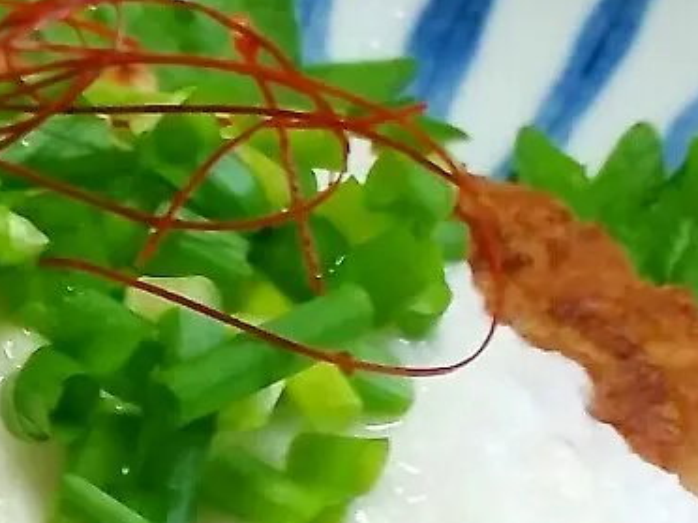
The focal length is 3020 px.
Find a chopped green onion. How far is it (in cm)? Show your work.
Position in the image: (261, 357)
Opposite edges: (169, 402), (370, 302)
Size in pixels = √((370 - 169)² + (402 - 302)²) = 225 px
Real size ≈ 1.7 cm
Distance = focal length × real size / size in pixels = 3020 × 1.7 / 225 = 22.8 cm
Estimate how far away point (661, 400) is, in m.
0.245
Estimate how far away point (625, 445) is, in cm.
24.0
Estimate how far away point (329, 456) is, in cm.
22.4
